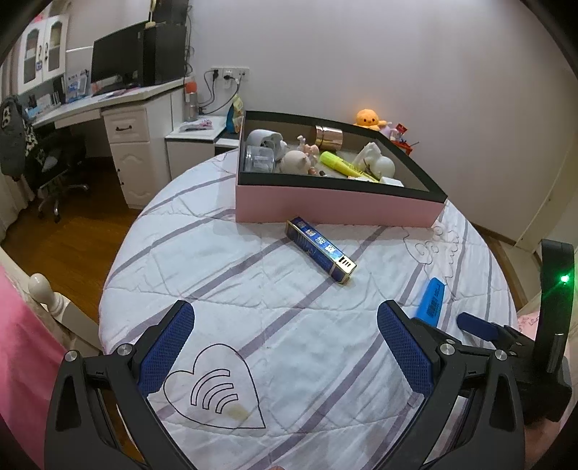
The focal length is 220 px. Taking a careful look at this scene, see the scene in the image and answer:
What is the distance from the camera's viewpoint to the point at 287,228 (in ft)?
0.727

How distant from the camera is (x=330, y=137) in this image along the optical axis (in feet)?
1.193

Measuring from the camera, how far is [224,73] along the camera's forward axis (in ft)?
3.454

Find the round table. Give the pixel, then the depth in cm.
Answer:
(202, 260), 18.5 cm

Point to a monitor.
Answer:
(116,62)

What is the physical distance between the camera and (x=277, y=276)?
188 mm

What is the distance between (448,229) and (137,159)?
4.214 ft

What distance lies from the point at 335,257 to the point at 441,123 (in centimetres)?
162.9

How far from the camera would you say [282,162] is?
0.278 meters

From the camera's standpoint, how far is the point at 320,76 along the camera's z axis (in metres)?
1.054

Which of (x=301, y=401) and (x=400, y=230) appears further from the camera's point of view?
(x=400, y=230)

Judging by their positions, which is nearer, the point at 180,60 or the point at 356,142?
the point at 356,142

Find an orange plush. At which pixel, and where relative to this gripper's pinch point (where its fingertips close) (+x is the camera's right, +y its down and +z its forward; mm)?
(369, 119), offset (482, -702, 938)

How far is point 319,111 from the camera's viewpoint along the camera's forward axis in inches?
47.91

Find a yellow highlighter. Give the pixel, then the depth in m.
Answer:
[343,165], 0.327 m

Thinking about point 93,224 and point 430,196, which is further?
point 93,224

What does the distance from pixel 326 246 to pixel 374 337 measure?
9.1 centimetres

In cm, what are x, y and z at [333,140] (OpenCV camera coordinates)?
(8.9, -17.4, 36.7)

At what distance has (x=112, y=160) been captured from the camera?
1.461 metres

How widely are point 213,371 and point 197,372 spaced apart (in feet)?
0.038

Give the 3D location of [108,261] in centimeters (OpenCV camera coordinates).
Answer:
(-93.2, 12.4, 91.4)

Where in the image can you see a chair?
[54,170]

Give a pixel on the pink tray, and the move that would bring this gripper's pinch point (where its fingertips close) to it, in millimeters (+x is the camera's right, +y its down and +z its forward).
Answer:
(336, 208), offset (57, -67, 104)
